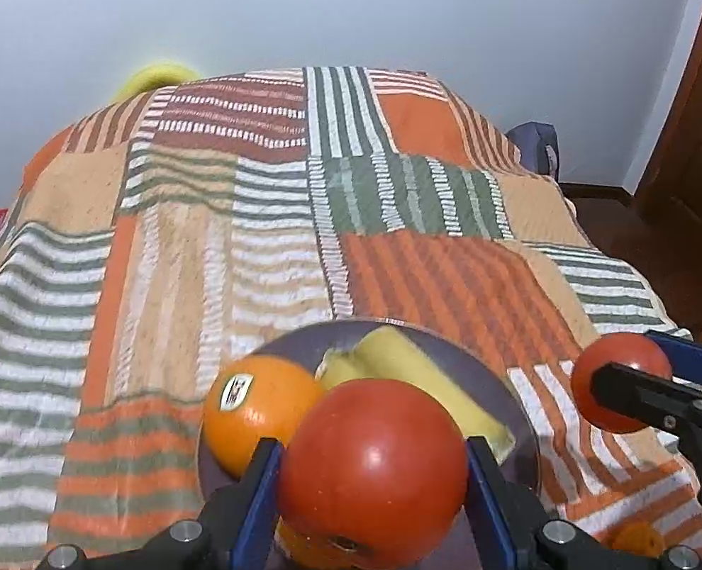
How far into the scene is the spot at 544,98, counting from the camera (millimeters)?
I'd say 1480 mm.
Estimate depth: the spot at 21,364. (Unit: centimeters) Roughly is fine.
Its depth is about 24 cm.
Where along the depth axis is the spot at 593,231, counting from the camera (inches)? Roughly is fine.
Approximately 67 in.
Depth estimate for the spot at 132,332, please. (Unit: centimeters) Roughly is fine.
The spot at 132,332 sits about 28 cm away.
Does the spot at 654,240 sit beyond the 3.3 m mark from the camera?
no
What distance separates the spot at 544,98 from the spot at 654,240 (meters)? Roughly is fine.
roughly 0.91 m
